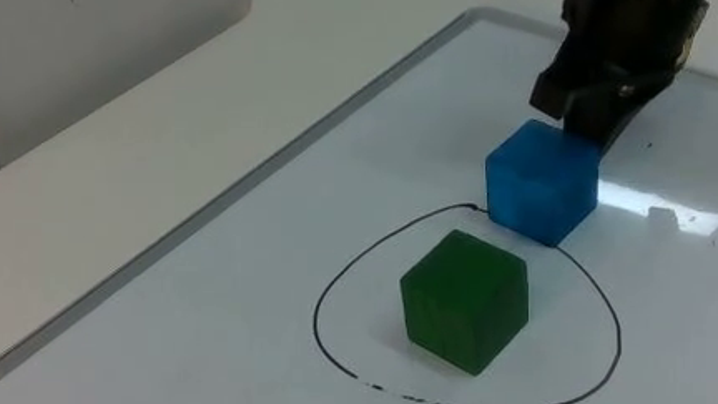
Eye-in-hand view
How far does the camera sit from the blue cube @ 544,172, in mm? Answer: 597 mm
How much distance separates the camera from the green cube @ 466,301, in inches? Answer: 20.3 in
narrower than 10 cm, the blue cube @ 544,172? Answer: Yep
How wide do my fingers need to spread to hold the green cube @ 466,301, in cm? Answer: 6.5 cm
